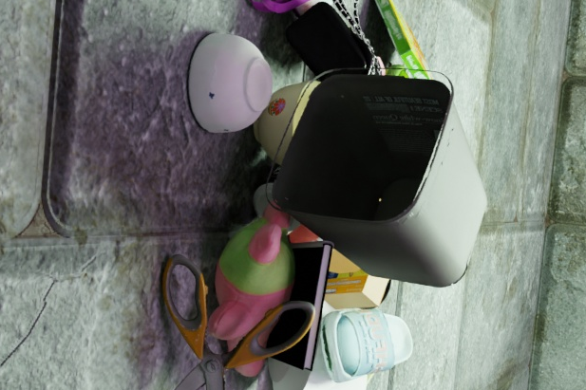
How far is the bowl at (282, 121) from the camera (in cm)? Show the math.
Opposite edges: (315, 79), (275, 163)
Real size across the line of sight ≈ 11.9 cm
Size in the image = sqrt((315 - 275)^2 + (163 - 79)^2) = 93 px
Focal length ≈ 870 px
Distance = focal length * real size / size in the image = 870 * 11.9 / 93 = 111.3 cm
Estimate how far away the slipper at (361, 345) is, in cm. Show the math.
Opposite edges: (319, 349), (413, 349)
Real size across the line of sight ≈ 14.1 cm
Size in the image = 413 - 319 = 94 px
Distance = focal length * real size / size in the image = 870 * 14.1 / 94 = 130.5 cm
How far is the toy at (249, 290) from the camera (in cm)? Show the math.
Opposite edges: (285, 212), (229, 349)
Real size across the line of sight ≈ 18.0 cm
Size in the image = sqrt((285 - 229)^2 + (349 - 212)^2) = 148 px
Distance = focal length * real size / size in the image = 870 * 18.0 / 148 = 105.8 cm
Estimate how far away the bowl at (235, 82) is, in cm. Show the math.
Opposite edges: (230, 33), (230, 133)
Real size across the line of sight ≈ 11.3 cm
Size in the image = 133 - 33 = 100 px
Distance = focal length * real size / size in the image = 870 * 11.3 / 100 = 98.3 cm
